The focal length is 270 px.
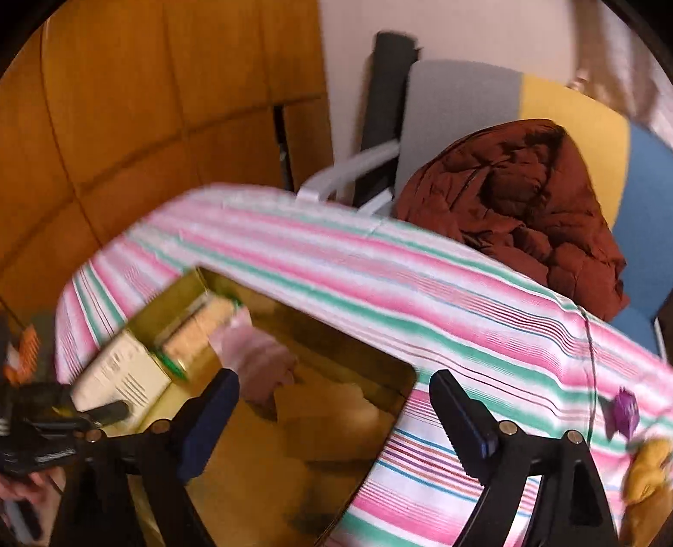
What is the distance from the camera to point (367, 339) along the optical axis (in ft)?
0.796

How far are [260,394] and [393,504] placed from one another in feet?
0.427

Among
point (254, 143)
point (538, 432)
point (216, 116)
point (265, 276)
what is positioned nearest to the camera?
point (538, 432)

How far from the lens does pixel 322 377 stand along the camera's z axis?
0.703 feet

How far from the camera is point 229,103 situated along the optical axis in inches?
28.83

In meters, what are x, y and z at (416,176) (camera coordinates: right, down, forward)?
(0.230, -0.282, 0.706)

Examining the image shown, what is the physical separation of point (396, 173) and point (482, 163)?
317 mm

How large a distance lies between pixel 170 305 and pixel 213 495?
21.2cm

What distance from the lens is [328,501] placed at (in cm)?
13.5

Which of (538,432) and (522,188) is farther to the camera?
(522,188)

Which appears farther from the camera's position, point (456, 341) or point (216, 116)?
point (216, 116)

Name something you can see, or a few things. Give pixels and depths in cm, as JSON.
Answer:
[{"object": "rust-brown quilted jacket", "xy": [520, 189], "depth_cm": 54.6}, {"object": "padded chair", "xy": [464, 98], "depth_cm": 60.9}, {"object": "tan sponge", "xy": [322, 404], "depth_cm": 15.4}, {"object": "striped cloth", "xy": [378, 271], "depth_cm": 31.2}]

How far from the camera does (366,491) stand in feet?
0.455

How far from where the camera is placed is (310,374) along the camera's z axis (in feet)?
0.714

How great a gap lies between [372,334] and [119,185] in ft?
2.539

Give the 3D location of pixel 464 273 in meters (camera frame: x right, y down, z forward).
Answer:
(0.157, -0.002, 0.298)

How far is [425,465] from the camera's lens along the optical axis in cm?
14.8

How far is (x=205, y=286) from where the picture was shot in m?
0.294
